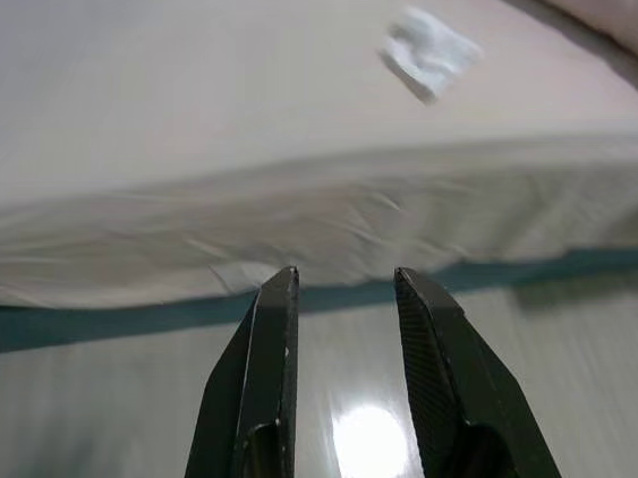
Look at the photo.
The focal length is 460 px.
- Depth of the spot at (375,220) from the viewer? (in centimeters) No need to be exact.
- Its depth is about 51 centimeters.
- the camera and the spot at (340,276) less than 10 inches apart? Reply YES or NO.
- NO
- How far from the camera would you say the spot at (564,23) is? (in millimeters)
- I'd estimate 534 millimeters.
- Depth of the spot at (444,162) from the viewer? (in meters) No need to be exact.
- Its depth is about 0.46 meters.
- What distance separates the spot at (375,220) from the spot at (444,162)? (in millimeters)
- Approximately 96 millimeters.
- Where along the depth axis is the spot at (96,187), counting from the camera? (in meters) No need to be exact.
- Maybe 0.44 meters.
